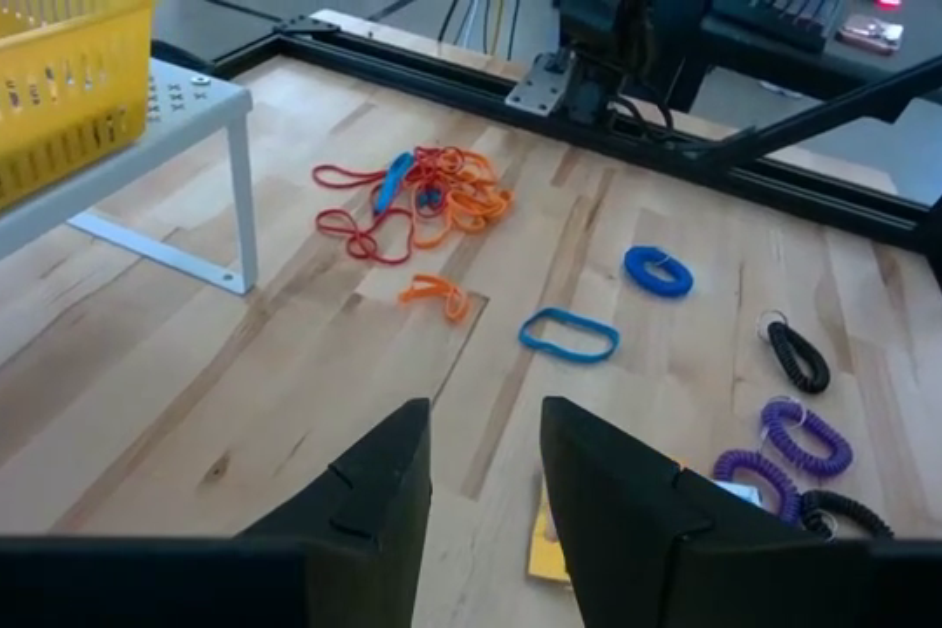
Right now, the yellow basket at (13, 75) is nineteen centimetres from the gripper tips.
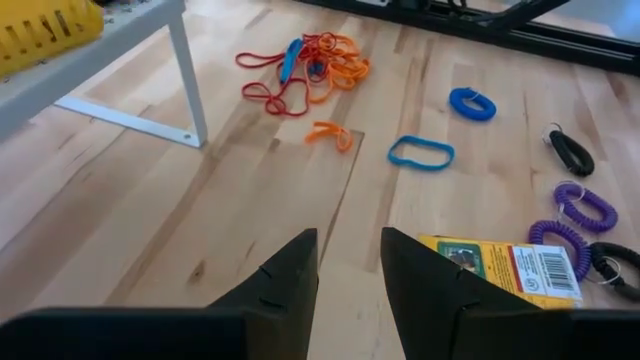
Right now, the yellow basket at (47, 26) is seventeen centimetres from the gripper tips.
